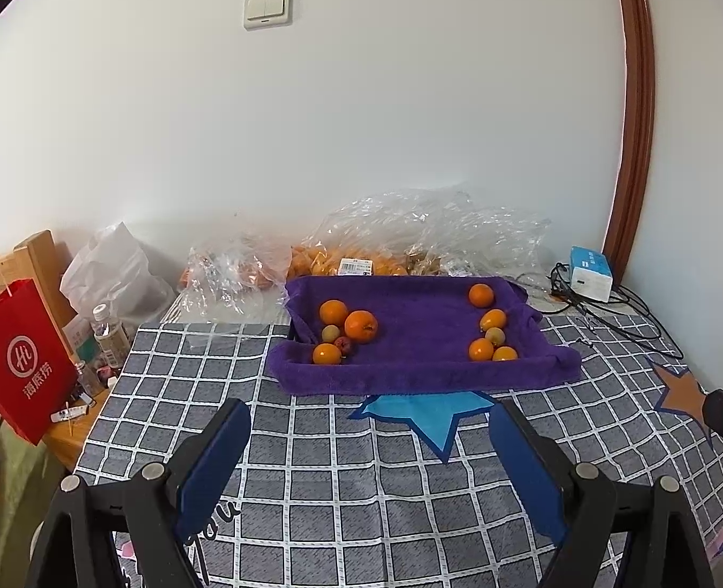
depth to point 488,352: 37.3 centimeters
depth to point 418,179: 59.9 centimeters
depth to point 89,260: 43.6 centimeters
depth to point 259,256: 51.5 centimeters
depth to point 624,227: 59.7 centimeters
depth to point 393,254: 57.7 centimeters
